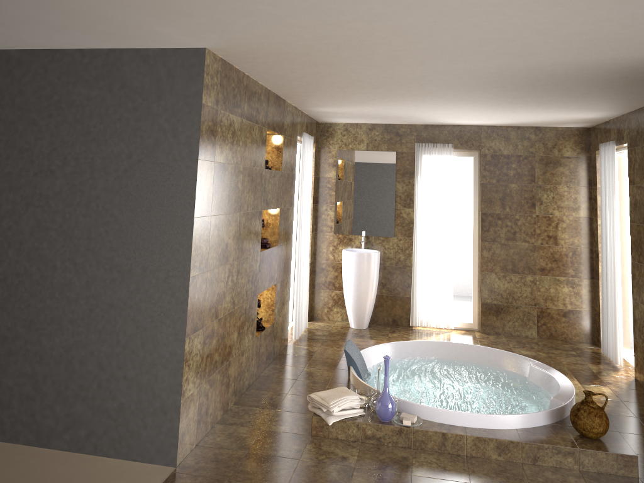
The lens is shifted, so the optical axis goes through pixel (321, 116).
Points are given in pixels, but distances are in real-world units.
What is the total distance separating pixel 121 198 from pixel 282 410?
6.57ft

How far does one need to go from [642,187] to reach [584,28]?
2.93 meters

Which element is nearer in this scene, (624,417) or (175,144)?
(175,144)

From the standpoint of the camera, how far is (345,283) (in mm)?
6500

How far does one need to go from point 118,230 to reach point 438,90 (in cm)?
273

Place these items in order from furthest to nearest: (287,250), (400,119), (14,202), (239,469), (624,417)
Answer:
(400,119) → (287,250) → (624,417) → (14,202) → (239,469)

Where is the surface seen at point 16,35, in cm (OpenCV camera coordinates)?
(-189, -50, 337)

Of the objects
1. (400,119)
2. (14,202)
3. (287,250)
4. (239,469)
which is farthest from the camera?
(400,119)

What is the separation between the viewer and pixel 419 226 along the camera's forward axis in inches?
266

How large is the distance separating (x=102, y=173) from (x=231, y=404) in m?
2.00

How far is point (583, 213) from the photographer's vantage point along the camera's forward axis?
6451 mm

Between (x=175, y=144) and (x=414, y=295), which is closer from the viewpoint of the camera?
(x=175, y=144)

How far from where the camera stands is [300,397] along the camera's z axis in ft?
14.0

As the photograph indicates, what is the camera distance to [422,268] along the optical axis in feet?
21.9

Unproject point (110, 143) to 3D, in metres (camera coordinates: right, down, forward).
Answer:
(-1.37, 0.17, 3.51)

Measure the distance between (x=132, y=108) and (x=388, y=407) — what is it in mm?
2578

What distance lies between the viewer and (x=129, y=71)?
355cm

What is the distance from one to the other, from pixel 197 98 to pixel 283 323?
3076 millimetres

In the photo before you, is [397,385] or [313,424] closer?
[313,424]

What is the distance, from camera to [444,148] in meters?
6.84

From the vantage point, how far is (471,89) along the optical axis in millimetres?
4508

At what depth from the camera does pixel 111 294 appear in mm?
3367

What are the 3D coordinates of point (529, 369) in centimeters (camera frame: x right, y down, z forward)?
(179, 219, 470)
